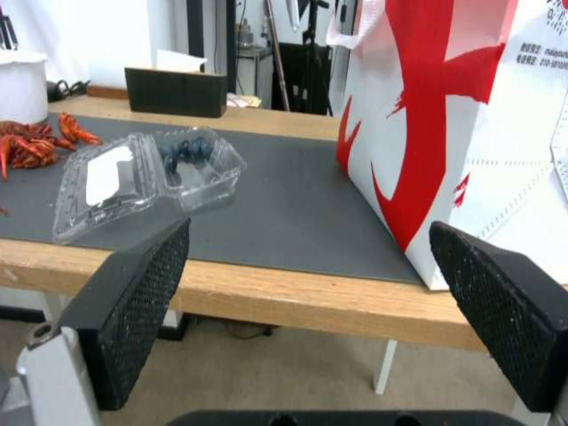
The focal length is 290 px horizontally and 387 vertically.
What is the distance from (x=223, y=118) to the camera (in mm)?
712

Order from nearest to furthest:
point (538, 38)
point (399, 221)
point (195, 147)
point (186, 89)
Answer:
1. point (538, 38)
2. point (399, 221)
3. point (195, 147)
4. point (186, 89)

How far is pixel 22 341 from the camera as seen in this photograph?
1.13 m

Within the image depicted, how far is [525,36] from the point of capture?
7.64 inches

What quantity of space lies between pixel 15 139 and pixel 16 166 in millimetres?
29

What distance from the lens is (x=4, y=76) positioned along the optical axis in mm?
475

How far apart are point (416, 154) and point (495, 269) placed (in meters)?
0.20

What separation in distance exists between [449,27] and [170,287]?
243 mm

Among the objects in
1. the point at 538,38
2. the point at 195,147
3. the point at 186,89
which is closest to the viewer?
the point at 538,38

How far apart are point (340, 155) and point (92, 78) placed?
2.470 feet

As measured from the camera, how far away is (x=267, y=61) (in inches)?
87.72

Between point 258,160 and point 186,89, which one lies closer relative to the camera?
point 258,160

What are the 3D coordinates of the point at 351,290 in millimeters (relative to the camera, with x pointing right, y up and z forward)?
(57, -51, 253)

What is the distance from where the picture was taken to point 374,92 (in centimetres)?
32.6

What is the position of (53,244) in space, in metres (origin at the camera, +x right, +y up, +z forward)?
(-0.225, -0.023, 0.275)

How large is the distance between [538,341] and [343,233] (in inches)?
10.10

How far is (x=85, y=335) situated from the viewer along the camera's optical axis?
0.221ft

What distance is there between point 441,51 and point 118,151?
0.38m

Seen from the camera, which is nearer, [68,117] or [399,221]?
[399,221]

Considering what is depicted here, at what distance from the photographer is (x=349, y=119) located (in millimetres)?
421

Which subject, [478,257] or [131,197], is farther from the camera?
[131,197]

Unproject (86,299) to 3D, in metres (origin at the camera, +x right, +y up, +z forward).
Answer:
(-0.053, -0.017, 0.075)

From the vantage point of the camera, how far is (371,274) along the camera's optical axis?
0.884 feet
